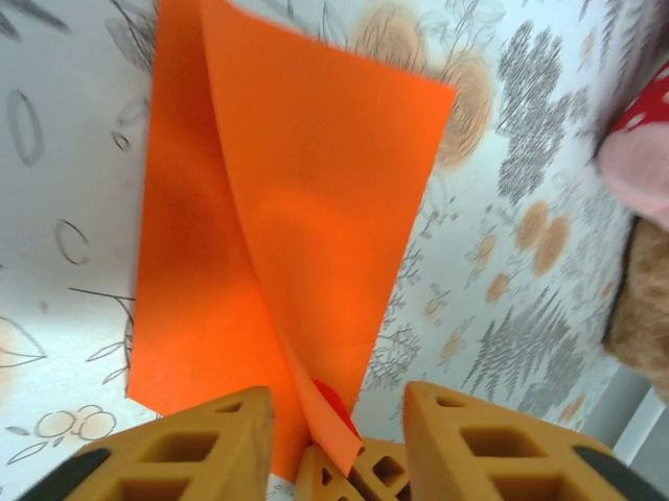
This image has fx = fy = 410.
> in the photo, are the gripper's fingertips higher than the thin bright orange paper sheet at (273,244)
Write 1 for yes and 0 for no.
0
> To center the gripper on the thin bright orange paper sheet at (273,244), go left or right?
left
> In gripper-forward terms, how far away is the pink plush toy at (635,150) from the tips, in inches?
5
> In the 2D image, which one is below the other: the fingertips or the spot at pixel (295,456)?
the spot at pixel (295,456)
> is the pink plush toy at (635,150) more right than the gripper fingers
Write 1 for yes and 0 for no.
1
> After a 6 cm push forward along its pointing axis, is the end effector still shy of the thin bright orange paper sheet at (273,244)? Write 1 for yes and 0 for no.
0
